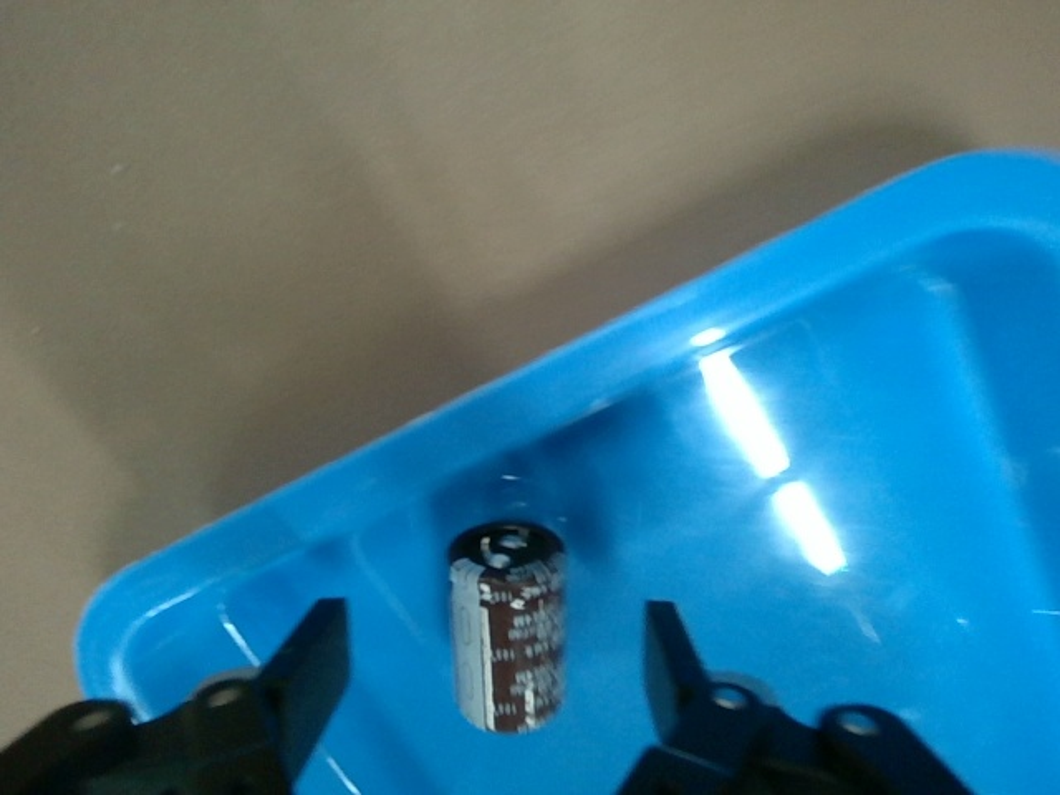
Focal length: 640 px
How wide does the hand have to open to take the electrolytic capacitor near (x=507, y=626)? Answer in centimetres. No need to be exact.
3 cm.
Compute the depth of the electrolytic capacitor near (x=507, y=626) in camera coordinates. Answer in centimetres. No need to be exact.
16 cm.
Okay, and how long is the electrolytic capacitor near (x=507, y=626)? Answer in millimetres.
54 mm.
